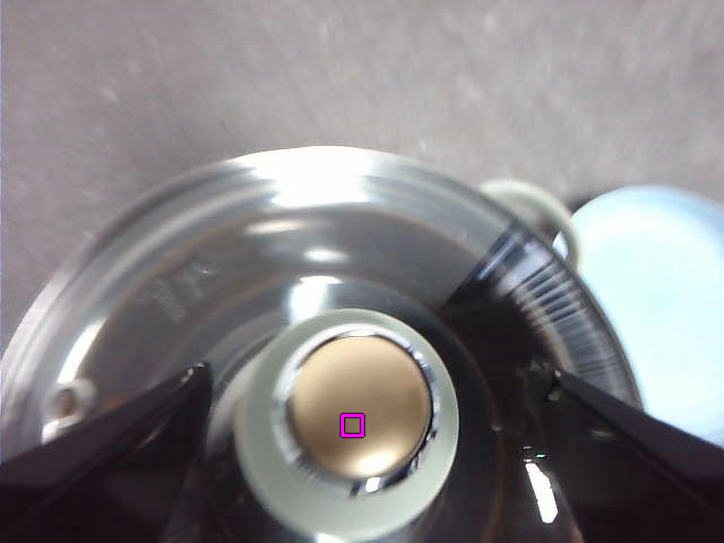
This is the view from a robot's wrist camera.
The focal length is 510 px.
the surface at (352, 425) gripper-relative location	0.6 centimeters to the left, 1.3 centimeters down, 0.6 centimeters forward
